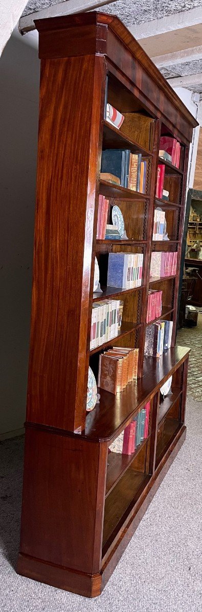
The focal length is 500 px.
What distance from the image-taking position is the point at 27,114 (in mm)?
3746

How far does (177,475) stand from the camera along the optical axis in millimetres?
3557

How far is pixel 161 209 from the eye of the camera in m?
4.00

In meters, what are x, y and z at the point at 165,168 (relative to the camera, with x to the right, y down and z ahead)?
(0.49, -1.05, 3.81)

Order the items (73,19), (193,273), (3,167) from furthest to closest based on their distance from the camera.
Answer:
(193,273) > (3,167) > (73,19)

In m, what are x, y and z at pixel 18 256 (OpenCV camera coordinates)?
(-0.63, -0.38, 3.86)

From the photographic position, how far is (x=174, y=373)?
161 inches

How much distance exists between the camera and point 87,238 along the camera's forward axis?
6.95ft

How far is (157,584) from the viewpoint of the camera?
2416 millimetres

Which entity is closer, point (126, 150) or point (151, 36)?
point (126, 150)

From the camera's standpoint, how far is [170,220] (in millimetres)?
4105

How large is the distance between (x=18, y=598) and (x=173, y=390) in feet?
7.11

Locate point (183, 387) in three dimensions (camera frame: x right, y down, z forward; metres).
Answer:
(0.67, 0.66, 4.06)

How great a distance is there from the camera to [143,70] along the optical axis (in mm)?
2572

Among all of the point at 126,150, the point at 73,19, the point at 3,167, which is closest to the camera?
the point at 73,19

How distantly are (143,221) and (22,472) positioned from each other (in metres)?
1.87

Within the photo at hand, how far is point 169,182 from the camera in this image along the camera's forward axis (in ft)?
13.2

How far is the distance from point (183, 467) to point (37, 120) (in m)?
2.83

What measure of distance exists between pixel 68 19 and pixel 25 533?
2.26 metres

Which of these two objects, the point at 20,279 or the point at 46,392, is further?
the point at 20,279

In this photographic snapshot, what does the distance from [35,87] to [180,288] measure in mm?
3941

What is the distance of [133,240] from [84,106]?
96cm
